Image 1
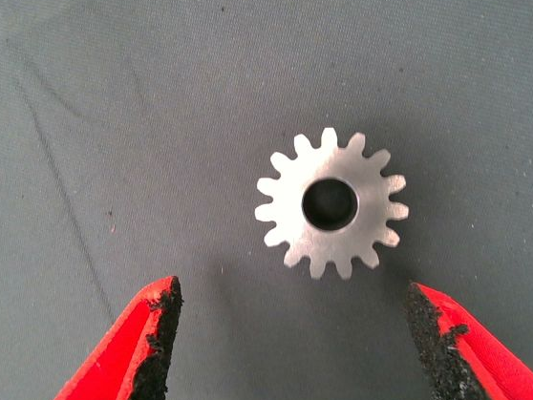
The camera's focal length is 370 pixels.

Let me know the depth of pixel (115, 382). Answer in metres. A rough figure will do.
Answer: 0.06 meters.
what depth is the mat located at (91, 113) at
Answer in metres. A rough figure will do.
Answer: 0.13 meters.
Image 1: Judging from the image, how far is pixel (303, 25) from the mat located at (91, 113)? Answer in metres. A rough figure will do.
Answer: 0.08 meters.
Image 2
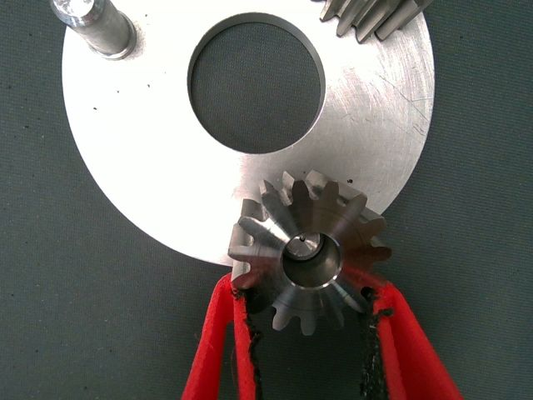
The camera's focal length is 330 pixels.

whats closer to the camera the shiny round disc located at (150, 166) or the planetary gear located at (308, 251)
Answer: The planetary gear.
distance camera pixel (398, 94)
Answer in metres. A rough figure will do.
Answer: 0.12 meters.
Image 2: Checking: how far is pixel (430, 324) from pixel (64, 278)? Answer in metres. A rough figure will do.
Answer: 0.15 meters.
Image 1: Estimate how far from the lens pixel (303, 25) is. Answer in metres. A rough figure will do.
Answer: 0.12 meters.
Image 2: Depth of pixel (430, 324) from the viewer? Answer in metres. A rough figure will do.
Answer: 0.14 meters.
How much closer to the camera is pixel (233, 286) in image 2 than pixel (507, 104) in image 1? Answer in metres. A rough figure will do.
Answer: 0.03 meters.
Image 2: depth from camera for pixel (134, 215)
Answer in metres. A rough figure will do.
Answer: 0.12 meters.
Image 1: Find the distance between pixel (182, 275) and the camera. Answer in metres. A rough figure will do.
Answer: 0.13 meters.
